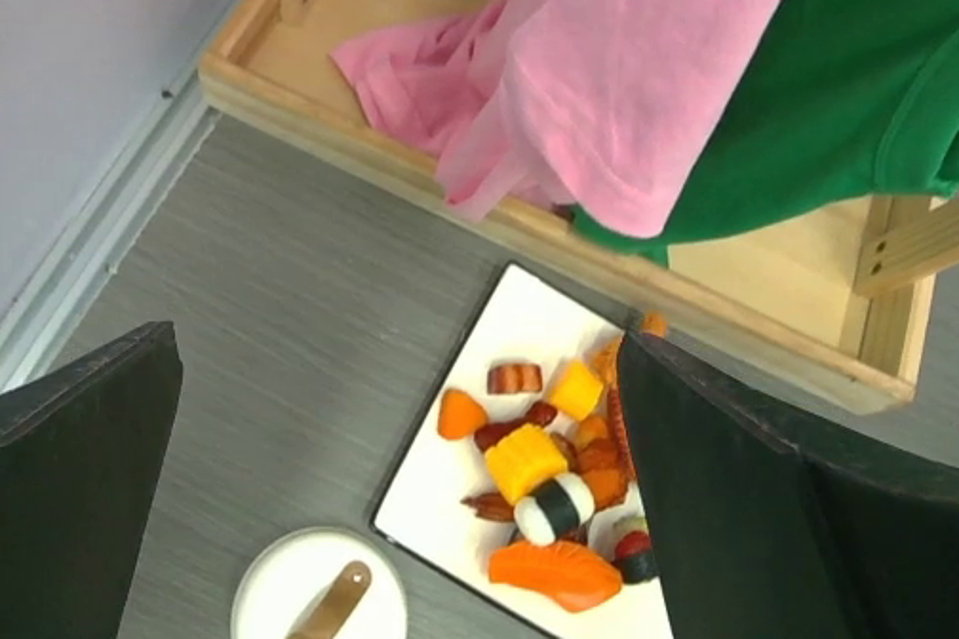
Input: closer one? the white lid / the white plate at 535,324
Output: the white lid
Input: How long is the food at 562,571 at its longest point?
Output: 7.7 cm
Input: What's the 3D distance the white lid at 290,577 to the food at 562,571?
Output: 16.7 cm
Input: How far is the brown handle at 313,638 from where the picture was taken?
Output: 42.9 cm
